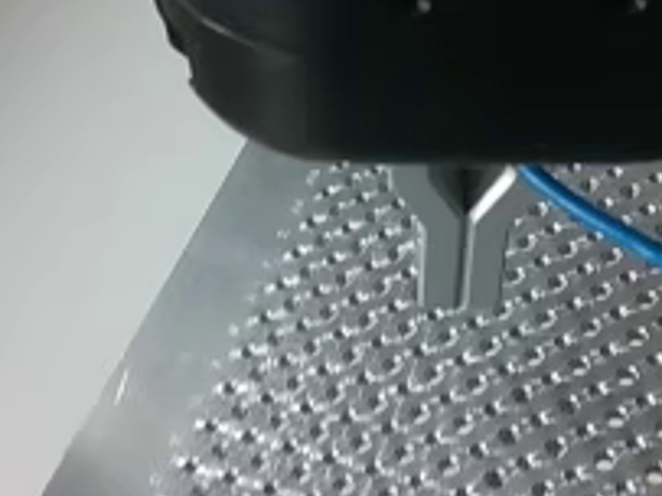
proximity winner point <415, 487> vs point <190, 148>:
point <415, 487>
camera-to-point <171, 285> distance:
50.3 centimeters
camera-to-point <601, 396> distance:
40.9 centimeters
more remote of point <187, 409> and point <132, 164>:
point <132, 164>
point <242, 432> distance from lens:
44.2 centimeters
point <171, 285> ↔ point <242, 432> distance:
9.7 centimeters
